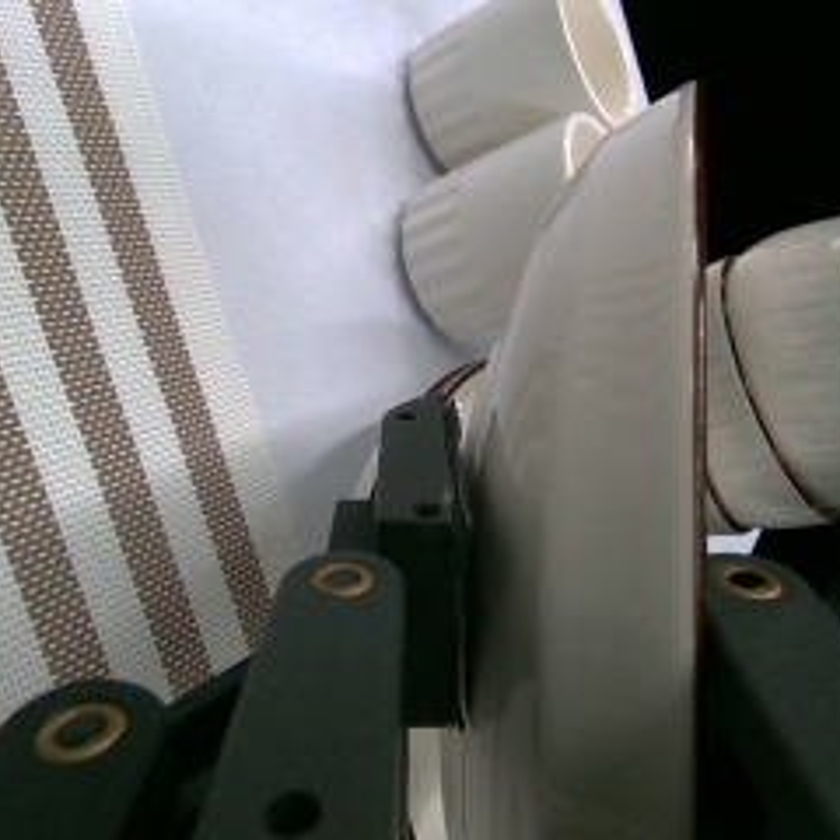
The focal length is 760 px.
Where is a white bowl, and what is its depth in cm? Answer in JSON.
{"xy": [792, 281], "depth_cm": 26.8}
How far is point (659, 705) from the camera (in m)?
0.064
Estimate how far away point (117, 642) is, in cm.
15.8
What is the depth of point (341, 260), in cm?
24.0
